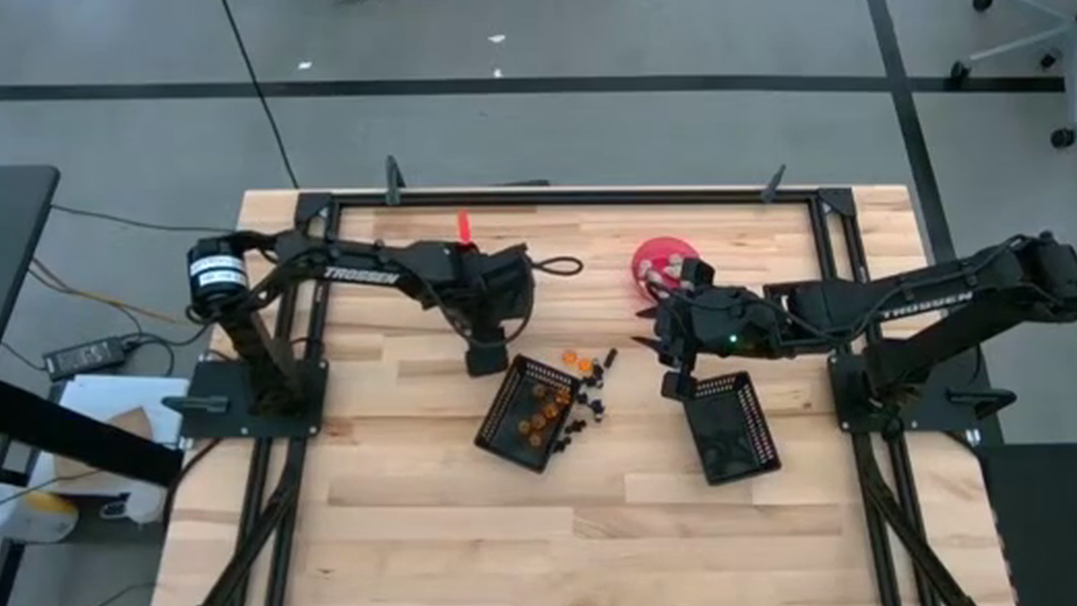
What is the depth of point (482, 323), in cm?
96.2
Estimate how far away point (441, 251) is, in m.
0.830
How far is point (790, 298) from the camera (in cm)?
74.4
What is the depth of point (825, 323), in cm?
71.0
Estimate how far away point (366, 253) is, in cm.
76.1
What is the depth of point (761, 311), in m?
0.701
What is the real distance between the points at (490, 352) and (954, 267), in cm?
59.5
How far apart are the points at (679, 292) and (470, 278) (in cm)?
27.1
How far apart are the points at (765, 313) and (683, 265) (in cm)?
15.9
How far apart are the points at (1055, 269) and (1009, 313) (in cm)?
6.8
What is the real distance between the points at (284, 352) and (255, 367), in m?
0.052
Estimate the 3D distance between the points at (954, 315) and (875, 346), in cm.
12.5
